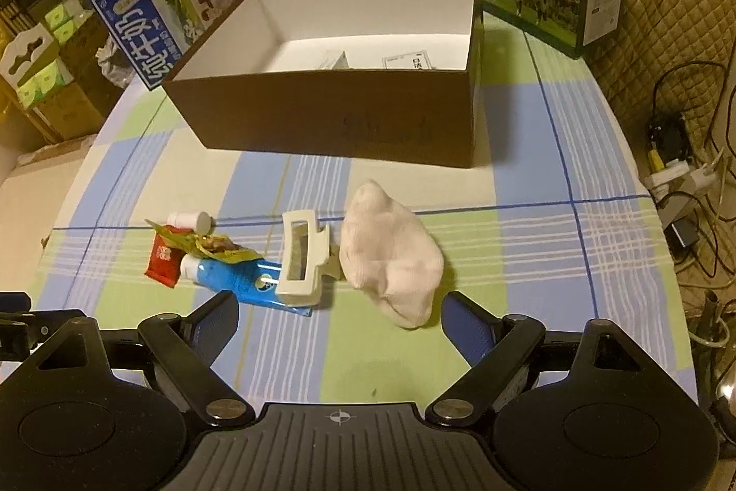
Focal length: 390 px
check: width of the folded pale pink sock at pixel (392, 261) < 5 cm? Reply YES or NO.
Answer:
NO
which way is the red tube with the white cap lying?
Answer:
The tube with the white cap is blue, not red, and it lies with its cap toward the left.
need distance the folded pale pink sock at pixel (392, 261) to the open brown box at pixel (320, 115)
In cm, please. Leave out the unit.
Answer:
16.9
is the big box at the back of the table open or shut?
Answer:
It's open at the top.
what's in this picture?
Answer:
A two-fingered gripper over a table with a plaid cloth, with a pale pink cloth item, a white plastic piece, a blue tube, some small packets and a large box on it, and cables off to the right.
